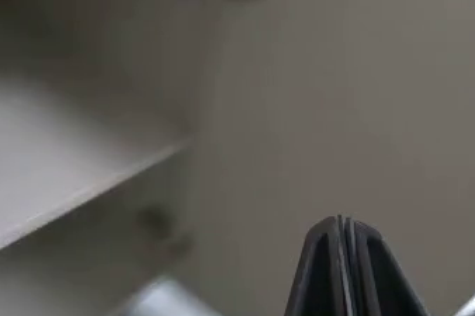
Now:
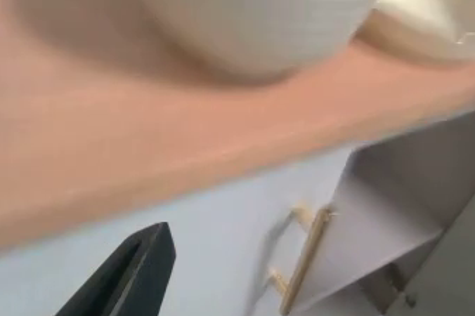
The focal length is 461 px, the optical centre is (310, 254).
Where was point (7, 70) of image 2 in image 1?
out of view
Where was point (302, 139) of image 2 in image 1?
out of view
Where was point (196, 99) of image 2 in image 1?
out of view
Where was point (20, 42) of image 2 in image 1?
out of view
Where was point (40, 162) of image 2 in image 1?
out of view
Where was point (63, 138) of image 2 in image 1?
out of view
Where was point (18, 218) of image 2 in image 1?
out of view
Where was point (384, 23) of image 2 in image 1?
out of view
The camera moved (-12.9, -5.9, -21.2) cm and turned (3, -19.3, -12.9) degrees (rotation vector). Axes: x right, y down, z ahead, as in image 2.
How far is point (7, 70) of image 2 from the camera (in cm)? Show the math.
Same point in image 1: out of view, so can't triangulate
Depth by eye ≈ 21.4 cm
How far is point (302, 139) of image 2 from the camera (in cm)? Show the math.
Same point in image 1: out of view, so can't triangulate
Depth by eye ≈ 25.8 cm
